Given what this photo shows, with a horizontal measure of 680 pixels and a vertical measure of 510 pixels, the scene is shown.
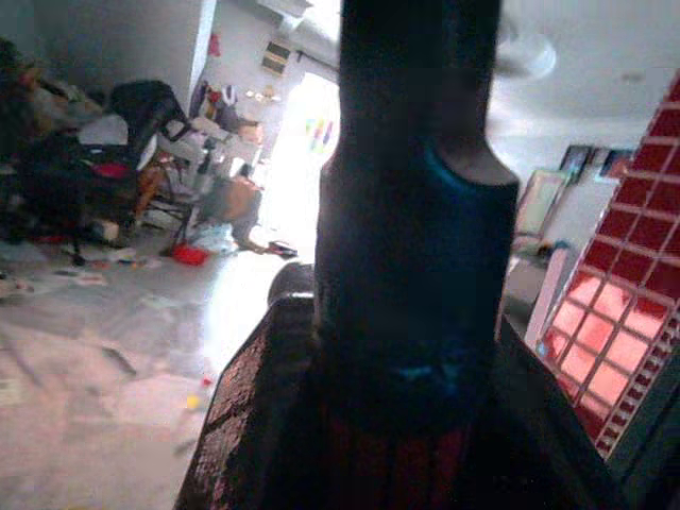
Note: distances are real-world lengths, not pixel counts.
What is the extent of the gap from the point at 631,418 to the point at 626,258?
0.692 ft

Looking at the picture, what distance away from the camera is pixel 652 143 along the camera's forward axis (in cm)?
62.2

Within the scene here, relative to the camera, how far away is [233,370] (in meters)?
0.067

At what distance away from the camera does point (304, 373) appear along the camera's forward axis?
0.202 feet

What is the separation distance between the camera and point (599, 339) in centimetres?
59.9

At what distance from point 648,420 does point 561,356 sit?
130 mm

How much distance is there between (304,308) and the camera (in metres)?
0.069

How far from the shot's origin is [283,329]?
0.066 m

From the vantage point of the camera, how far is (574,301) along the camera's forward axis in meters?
0.659

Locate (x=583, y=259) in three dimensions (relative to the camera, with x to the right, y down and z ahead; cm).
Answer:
(37.8, 0.5, 66.9)

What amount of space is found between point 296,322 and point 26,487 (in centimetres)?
136.4

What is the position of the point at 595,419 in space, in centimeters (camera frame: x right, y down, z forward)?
(33.9, 21.5, 57.3)

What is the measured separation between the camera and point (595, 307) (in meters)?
0.622

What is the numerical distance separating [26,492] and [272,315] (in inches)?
53.09

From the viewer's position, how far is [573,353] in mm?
629

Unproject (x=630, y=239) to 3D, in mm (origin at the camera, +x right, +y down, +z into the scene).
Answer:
(409, -24, 607)
